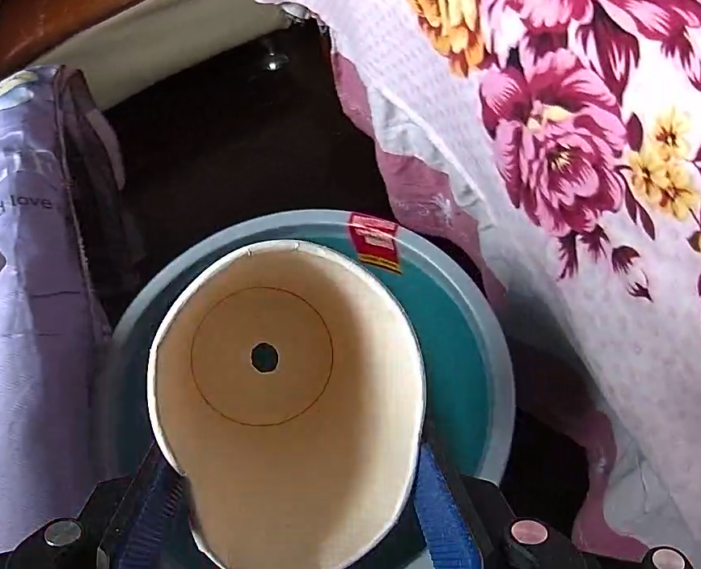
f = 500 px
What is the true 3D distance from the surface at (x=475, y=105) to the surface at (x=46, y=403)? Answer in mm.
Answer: 320 mm
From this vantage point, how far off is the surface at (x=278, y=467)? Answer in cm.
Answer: 12.7 cm
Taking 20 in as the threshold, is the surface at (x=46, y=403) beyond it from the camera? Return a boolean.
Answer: False
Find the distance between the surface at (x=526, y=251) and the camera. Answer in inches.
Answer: 12.8 in
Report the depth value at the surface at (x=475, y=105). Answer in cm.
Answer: 32.1 cm
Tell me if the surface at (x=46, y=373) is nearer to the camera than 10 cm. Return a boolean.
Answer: False
